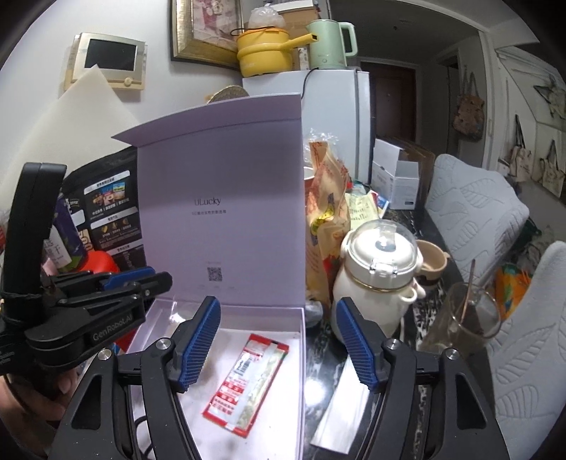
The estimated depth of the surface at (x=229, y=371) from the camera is 0.242 meters.
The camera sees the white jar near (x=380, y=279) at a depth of 0.186 meters.
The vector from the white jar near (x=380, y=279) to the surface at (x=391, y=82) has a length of 3.772 meters.
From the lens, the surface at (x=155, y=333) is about 0.267 meters away.
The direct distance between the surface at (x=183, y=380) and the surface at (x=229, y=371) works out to 0.216 meters.
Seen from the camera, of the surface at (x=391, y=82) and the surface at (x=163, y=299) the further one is the surface at (x=391, y=82).
